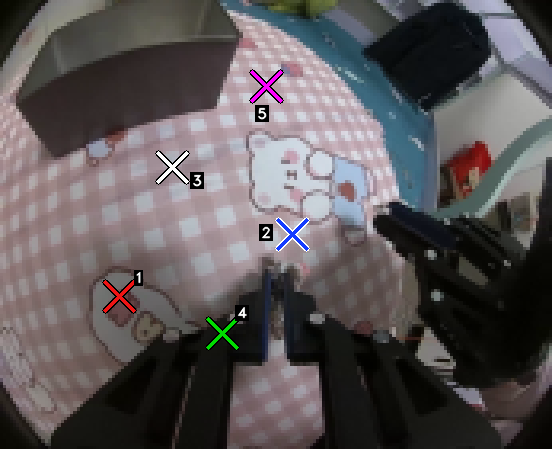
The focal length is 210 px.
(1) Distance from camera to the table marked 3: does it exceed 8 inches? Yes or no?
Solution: no
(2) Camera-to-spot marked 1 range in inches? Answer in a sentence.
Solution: It's roughly 3.7 inches from the lens.
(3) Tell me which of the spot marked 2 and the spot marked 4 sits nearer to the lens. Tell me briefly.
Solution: The spot marked 4.
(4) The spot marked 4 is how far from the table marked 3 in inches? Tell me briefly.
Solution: About 4.2 inches, straight-line.
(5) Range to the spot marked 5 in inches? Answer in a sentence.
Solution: It's about 6.7 inches away.
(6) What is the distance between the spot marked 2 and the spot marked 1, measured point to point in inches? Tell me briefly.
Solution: Straight line: 4.8 inches.
